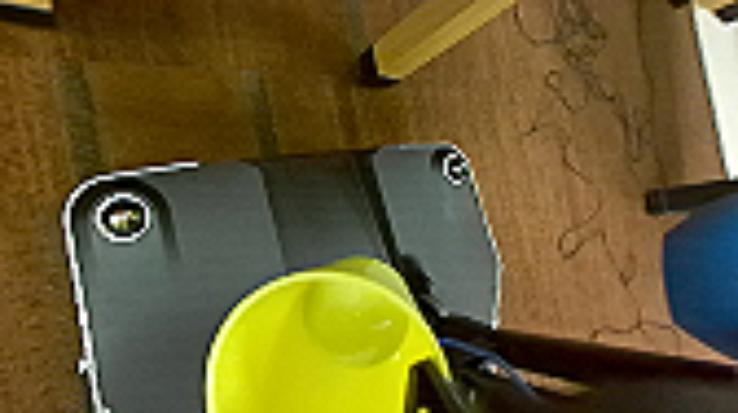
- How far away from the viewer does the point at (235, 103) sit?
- About 32.6 inches.
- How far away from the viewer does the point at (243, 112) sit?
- About 32.8 inches.
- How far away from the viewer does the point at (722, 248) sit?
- About 11.0 inches.
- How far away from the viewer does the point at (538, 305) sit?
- About 48.6 inches.
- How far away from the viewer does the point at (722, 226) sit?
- About 11.2 inches.
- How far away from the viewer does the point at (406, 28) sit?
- About 35.9 inches.
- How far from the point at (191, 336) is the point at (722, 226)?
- About 20.4 inches.
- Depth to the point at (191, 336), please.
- About 18.5 inches.
